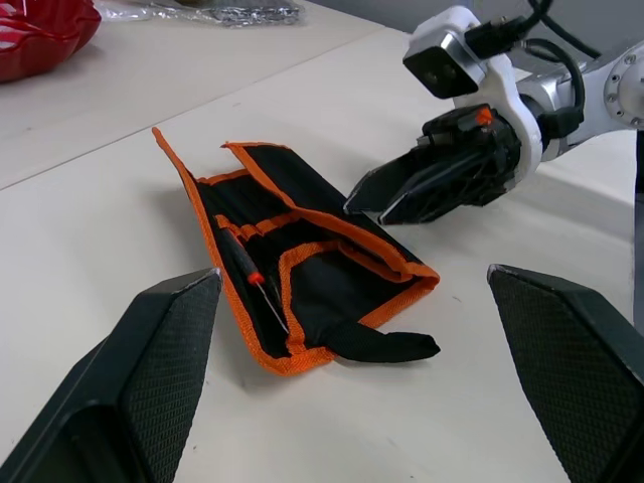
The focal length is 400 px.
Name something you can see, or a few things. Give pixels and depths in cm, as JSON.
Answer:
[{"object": "slim black tweezer", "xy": [242, 260], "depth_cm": 22.0}]

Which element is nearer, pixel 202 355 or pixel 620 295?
pixel 202 355

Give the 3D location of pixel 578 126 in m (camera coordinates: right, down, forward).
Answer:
(0.168, -0.075, 0.257)

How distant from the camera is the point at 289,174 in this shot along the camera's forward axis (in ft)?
0.943

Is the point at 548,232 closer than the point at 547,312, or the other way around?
the point at 547,312

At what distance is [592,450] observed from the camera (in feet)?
0.211

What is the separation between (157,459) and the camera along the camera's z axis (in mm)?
64

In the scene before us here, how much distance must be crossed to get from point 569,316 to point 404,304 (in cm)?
16.6

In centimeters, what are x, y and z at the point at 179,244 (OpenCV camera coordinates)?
(-9.4, 0.2, 26.2)

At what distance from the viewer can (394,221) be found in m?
0.247

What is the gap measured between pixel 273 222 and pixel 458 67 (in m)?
0.146

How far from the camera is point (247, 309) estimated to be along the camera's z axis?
0.199m

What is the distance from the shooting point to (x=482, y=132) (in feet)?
0.787

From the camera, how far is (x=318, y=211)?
25.3 cm

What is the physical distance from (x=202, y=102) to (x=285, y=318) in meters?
0.302

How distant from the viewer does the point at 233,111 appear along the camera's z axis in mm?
408

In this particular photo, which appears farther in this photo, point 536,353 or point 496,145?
point 496,145

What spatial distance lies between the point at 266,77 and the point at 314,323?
0.368 m
